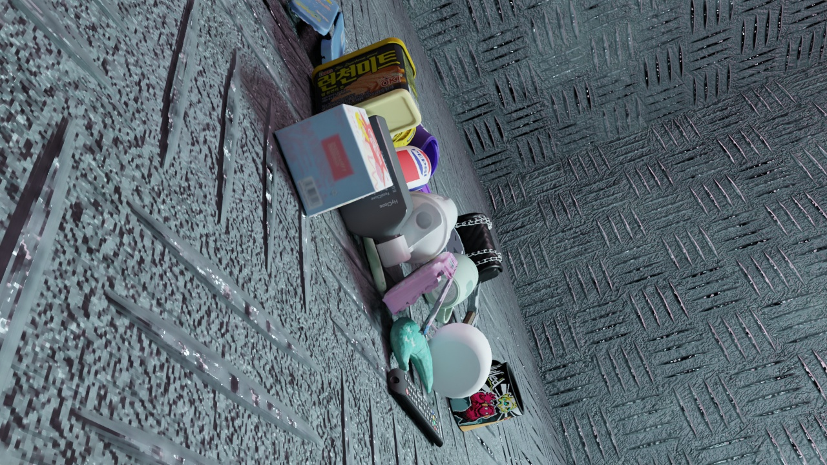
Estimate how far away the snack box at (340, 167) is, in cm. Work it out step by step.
Edges: (316, 114), (351, 202)
True size parallel to the image plane ≈ 10.0 cm
Size in the image = √((351 − 316)² + (202 − 114)²) = 95 px
Focal length ≈ 590 px
Distance = focal length × true size ÷ size in the image = 590 × 10.0 ÷ 95 = 62.1 cm
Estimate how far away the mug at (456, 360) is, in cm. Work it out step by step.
Edges: (460, 322), (460, 398)
True size parallel to the image plane ≈ 10.4 cm
Size in the image = 398 − 322 = 76 px
Distance = focal length × true size ÷ size in the image = 590 × 10.4 ÷ 76 = 80.7 cm
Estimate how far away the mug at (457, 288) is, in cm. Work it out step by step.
Edges: (474, 263), (436, 321)
True size parallel to the image plane ≈ 11.9 cm
Size in the image = √((474 − 436)² + (321 − 263)²) = 69 px
Distance = focal length × true size ÷ size in the image = 590 × 11.9 ÷ 69 = 101.8 cm
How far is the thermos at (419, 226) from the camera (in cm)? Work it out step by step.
Edges: (436, 194), (388, 267)
True size parallel to the image plane ≈ 12.4 cm
Size in the image = √((436 − 388)² + (267 − 194)²) = 87 px
Distance = focal length × true size ÷ size in the image = 590 × 12.4 ÷ 87 = 84.1 cm
